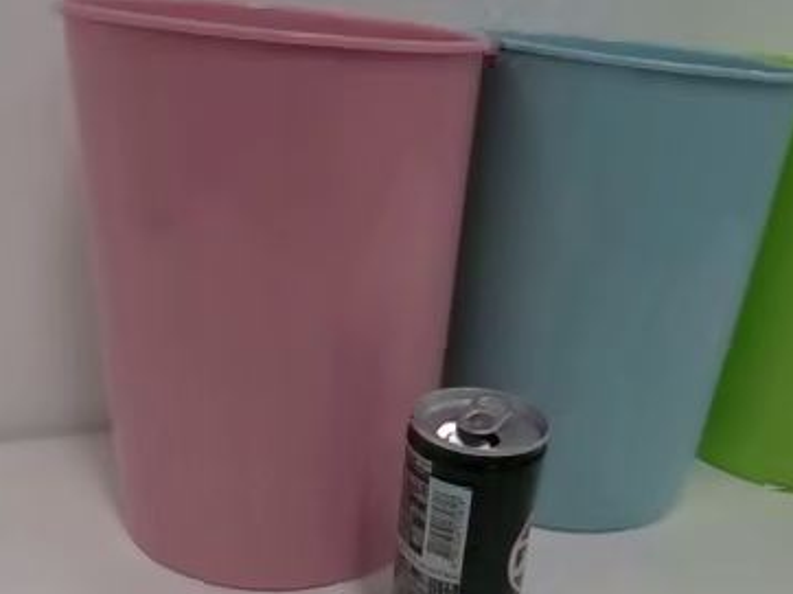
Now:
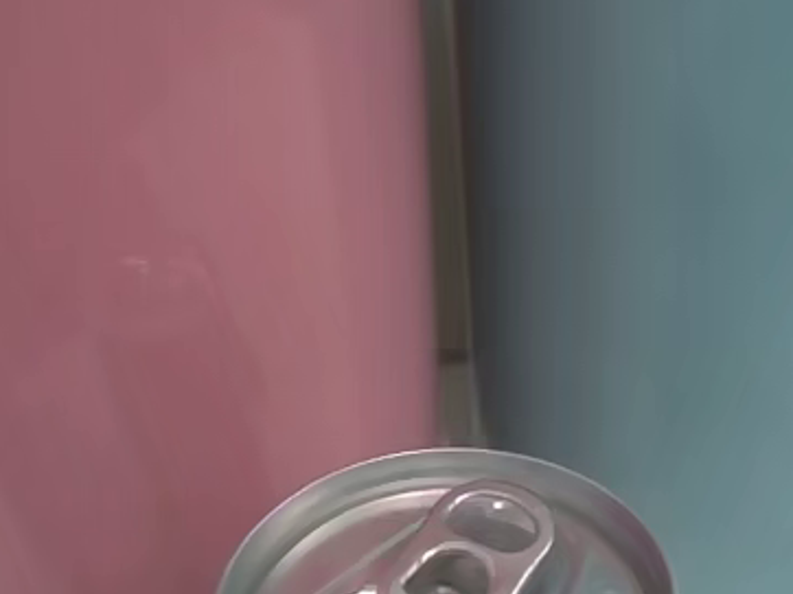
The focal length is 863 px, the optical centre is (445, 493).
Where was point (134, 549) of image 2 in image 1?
[339, 425]
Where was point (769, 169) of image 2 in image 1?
[589, 308]
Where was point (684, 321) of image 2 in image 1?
[554, 367]
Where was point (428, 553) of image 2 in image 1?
[473, 412]
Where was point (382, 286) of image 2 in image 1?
[437, 336]
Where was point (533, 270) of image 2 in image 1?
[489, 341]
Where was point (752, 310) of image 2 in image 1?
[582, 365]
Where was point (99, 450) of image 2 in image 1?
[341, 381]
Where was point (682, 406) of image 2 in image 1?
[551, 407]
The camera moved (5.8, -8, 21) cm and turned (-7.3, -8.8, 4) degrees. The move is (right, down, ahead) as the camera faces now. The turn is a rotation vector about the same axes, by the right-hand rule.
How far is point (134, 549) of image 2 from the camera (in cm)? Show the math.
Same point in image 1: (339, 425)
Lens distortion: small
Corrected for the turn = (339, 425) rotated by (7.3, 8.8, -4) degrees = (463, 316)
Parallax in x = 463 - 134 = 329 px
Pixels from centre = 463 - 445 = 18 px
Depth = (focal length · move right - pixels from centre · move ahead) / parallax = (863 · 5.8 - 18 · 21) / 329 = (5005.4 - 378) / 329 = 4627.4 / 329 = 14.1 cm
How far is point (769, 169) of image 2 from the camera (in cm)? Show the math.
Same point in image 1: (589, 308)
Lens distortion: small
Corrected for the turn = (589, 308) rotated by (7.3, 8.8, -4) degrees = (720, 164)
Parallax in x = 720 - 769 = -49 px
Pixels from centre = 720 - 445 = 275 px
Depth = (focal length · move right - pixels from centre · move ahead) / parallax = (863 · 5.8 - 275 · 21) / (-49) = (5005.4 - 5775) / (-49) = -769.6 / (-49) = 15.7 cm
